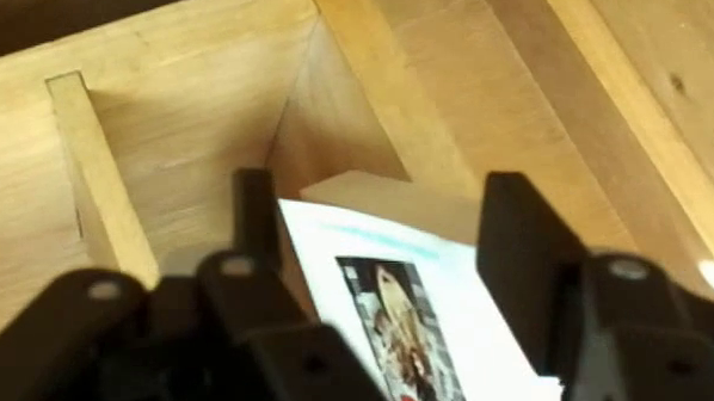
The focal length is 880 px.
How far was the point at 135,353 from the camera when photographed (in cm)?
11.3

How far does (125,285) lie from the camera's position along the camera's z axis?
117mm

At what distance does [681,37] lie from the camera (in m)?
0.38

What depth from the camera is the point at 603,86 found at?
1.315 ft

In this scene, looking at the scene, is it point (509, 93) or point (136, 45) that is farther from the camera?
point (509, 93)

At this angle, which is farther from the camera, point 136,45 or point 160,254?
point 160,254

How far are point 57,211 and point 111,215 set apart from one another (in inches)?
3.93

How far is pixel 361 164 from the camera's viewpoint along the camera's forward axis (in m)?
0.28

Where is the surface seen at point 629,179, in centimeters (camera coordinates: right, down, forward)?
(11.7, -1.0, 41.1)

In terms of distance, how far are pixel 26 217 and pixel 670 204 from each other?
0.864 feet

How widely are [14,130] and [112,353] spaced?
150 millimetres

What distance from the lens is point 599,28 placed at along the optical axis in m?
0.41

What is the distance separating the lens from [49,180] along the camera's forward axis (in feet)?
0.93

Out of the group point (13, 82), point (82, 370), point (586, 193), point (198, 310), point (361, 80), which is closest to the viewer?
point (82, 370)

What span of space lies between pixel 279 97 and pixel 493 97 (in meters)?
0.16

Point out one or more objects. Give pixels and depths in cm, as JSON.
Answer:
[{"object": "shelf", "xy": [108, 182], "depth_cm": 22.9}]

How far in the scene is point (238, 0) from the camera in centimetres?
25.6

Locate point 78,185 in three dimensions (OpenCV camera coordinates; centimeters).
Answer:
(-8.8, -0.4, 26.8)
